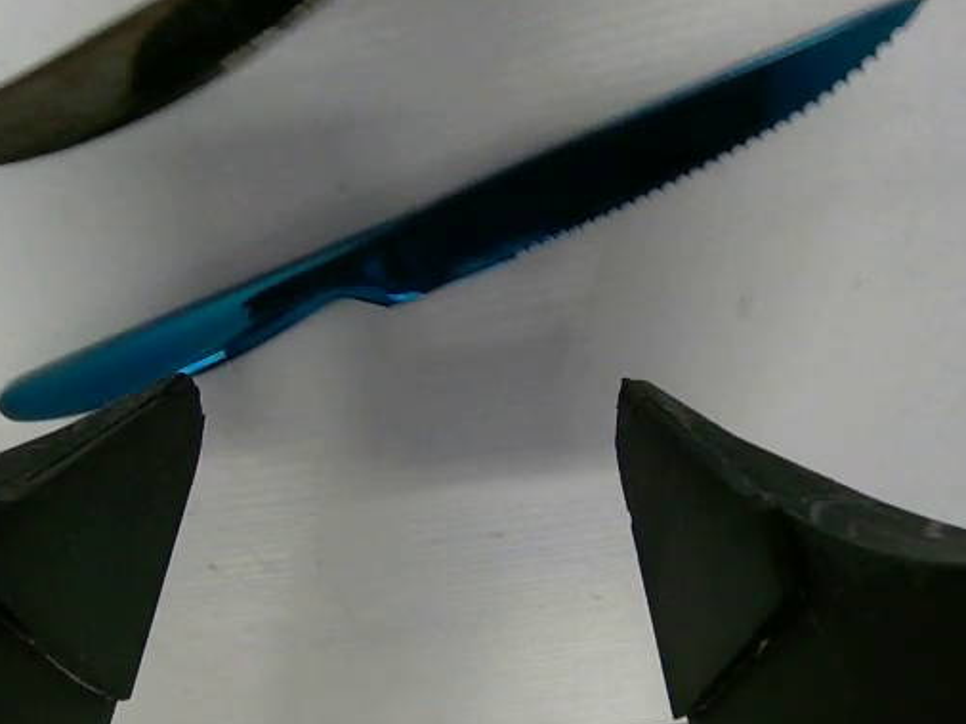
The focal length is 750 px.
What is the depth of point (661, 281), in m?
0.171
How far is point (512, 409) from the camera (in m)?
0.194
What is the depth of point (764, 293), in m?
0.173
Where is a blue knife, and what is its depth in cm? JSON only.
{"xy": [606, 169], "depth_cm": 15.3}
